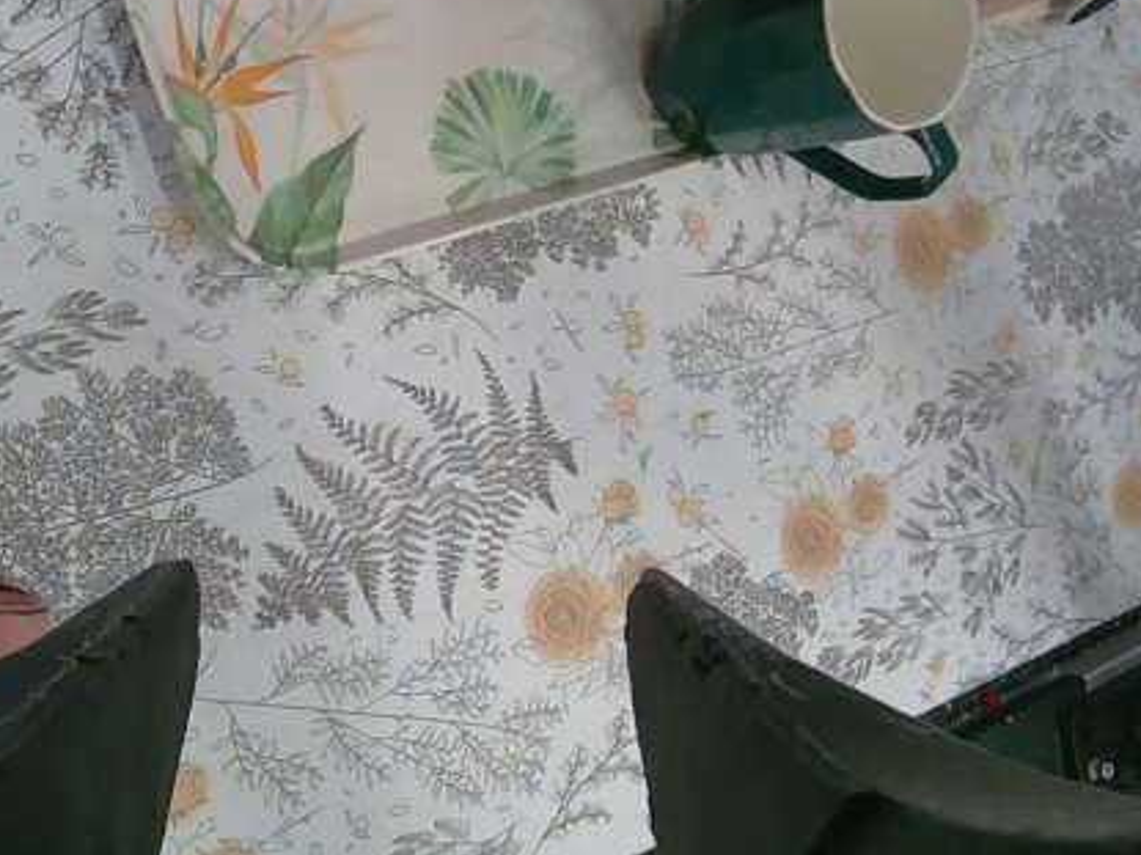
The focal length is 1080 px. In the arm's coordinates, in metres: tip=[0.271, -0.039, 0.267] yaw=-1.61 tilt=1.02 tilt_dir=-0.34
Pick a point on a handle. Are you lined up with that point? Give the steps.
Handle: pixel (834, 171)
Spot straight below the gripper: (103, 558)
Offset right in the picture ~ 0.325 m
Offset up in the picture ~ 0.183 m
Picture right, in the arm's axes = (cos(yaw), sin(yaw)) = (cos(-1.61), sin(-1.61)) = (-0.039, -0.999)
Picture up, in the arm's axes = (-sin(yaw), cos(yaw)) = (0.999, -0.039)
Move = offset right * picture right + offset up * picture up = 0.325 * (-0.039, -0.999) + 0.183 * (0.999, -0.039) = (0.170, -0.332) m
New position = tip + move = (0.271, -0.039) + (0.170, -0.332) = (0.441, -0.371) m
Length of the move = sqrt(0.170**2 + (-0.332)**2) = 0.373 m
Lined up (within 0.02 m)? 0.373 >= 0.02, so no
